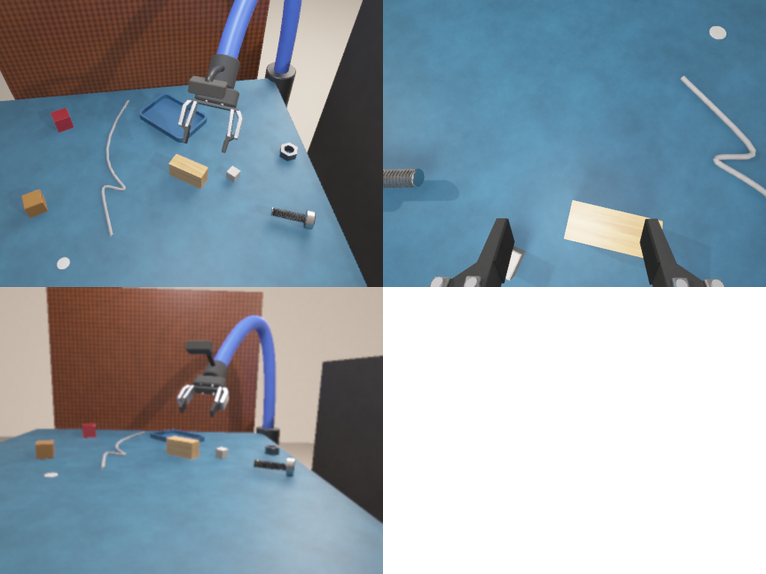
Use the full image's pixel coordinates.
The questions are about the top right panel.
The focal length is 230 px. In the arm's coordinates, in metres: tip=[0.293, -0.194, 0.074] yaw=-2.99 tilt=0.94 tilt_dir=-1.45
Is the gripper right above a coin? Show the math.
Coin: at (717, 33)
Spot straight below the gripper: (574, 229)
Error right in the image ≈ 0.209 m
Error up in the image ≈ 0.267 m
Image right, in the arm's axes = (cos(yaw), sin(yaw)) = (cos(-2.99), sin(-2.99)) = (-0.989, -0.151)
Image up, in the arm's axes = (-sin(yaw), cos(yaw)) = (0.151, -0.989)
Move = error right × image right + error up × image up = 0.209 × (-0.989, -0.151) + 0.267 × (0.151, -0.989) = (-0.166, -0.296) m
Target = tip + move = (0.293, -0.194) + (-0.166, -0.296) = (0.127, -0.490) m
Length of the move = √((-0.166)² + (-0.296)²) = 0.339 m
Lined up (within 0.02 m)? 0.339 ≥ 0.02, so no
